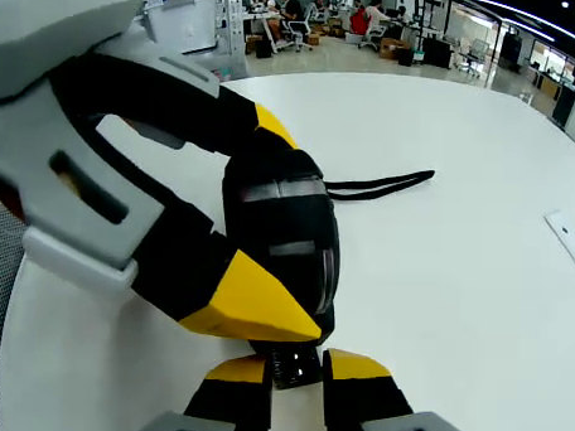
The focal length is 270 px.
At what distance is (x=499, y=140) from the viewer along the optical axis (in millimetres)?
316

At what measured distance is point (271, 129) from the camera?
0.425ft

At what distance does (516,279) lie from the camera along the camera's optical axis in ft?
0.49

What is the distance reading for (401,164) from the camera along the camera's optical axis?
0.824 ft

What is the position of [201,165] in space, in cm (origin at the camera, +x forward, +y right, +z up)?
(25.4, -8.6, 5.0)

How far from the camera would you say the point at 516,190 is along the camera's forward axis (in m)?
0.23

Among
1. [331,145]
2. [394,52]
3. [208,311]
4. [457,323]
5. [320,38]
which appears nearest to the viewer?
[208,311]

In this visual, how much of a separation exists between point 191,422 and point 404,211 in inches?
8.03

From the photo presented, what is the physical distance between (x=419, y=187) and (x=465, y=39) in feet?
19.39

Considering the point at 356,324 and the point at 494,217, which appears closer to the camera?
the point at 356,324

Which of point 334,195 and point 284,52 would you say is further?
point 284,52

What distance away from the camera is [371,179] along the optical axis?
0.764 feet

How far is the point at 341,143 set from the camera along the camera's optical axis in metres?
0.28

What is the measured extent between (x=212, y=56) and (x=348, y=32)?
14.695ft

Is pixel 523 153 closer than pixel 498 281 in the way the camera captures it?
No

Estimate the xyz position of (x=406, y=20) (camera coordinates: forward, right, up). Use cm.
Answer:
(349.1, 206.4, 353.6)

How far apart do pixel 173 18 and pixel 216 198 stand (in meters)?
1.01

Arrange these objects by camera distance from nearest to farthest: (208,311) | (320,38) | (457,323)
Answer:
(208,311) < (457,323) < (320,38)

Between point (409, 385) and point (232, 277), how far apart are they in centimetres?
11.8

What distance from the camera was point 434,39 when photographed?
3.33 meters

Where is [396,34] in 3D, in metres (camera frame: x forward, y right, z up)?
(3.563, 1.827, 3.164)

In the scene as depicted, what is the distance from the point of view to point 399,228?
0.628ft

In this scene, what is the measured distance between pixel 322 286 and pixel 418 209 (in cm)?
14.8
